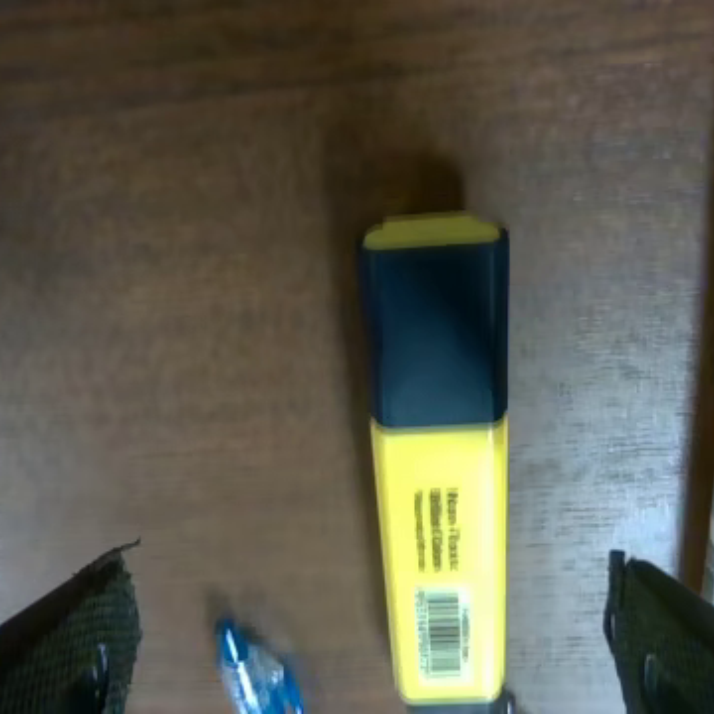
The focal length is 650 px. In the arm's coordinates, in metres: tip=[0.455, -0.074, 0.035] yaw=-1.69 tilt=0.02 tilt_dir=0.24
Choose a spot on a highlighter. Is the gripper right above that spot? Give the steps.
Highlighter: at (437, 476)
Where the gripper would land: (377, 482)
Error right in the picture ≈ 0.012 m
Error up in the picture ≈ 0.001 m
Picture right, in the arm's axes = (cos(yaw), sin(yaw)) = (cos(-1.69), sin(-1.69)) = (-0.119, -0.993)
Picture up, in the arm's axes = (-sin(yaw), cos(yaw)) = (0.993, -0.119)
Move = error right × picture right + error up × picture up = 0.012 × (-0.119, -0.993) + 0.001 × (0.993, -0.119) = (0.000, -0.012) m
Goal = tip + move = (0.455, -0.074) + (0.000, -0.012) = (0.455, -0.086) m
Length of the move = √(0.000² + (-0.012)²) = 0.012 m
Lined up (within 0.02 m)? 0.012 < 0.02, so yes
